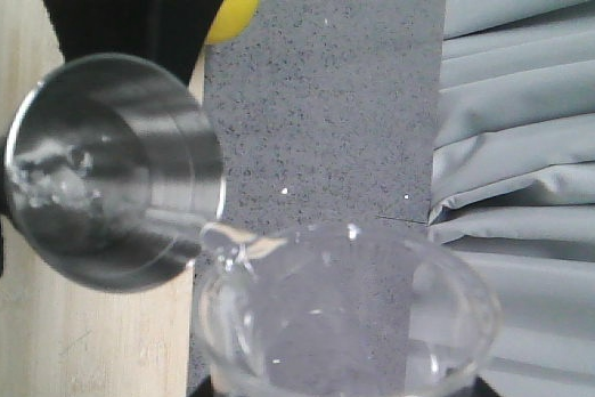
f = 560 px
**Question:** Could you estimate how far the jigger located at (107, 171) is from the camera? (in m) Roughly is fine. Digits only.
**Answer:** 0.13

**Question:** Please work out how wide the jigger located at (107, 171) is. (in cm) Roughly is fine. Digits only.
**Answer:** 4

